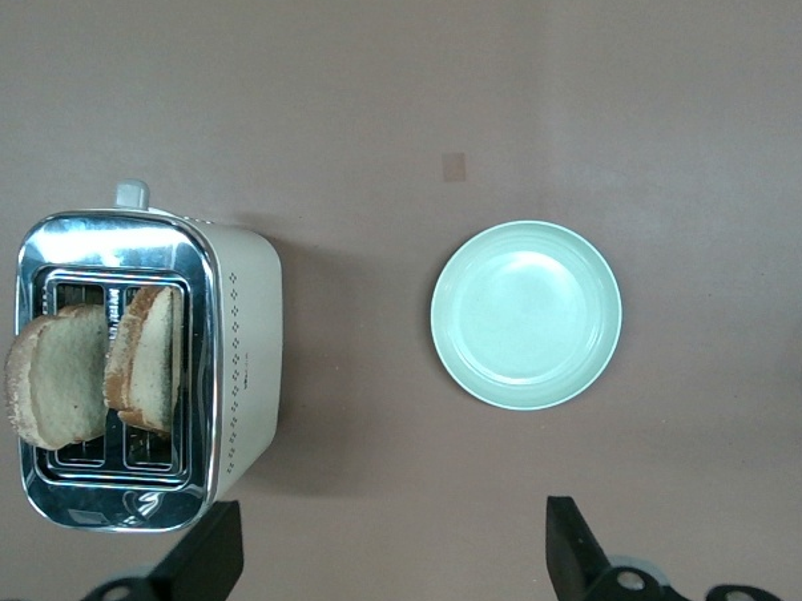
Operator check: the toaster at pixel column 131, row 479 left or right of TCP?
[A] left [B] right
[A]
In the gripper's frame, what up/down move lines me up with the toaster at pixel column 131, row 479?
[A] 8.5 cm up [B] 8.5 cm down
[B]
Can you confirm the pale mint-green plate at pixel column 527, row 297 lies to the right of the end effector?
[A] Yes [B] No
[A]
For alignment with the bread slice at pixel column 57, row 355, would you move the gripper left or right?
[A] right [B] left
[B]
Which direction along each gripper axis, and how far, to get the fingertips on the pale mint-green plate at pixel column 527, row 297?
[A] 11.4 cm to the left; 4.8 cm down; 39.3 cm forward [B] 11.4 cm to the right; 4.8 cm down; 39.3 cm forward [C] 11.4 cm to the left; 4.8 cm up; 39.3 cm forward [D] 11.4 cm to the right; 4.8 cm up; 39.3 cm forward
[D]
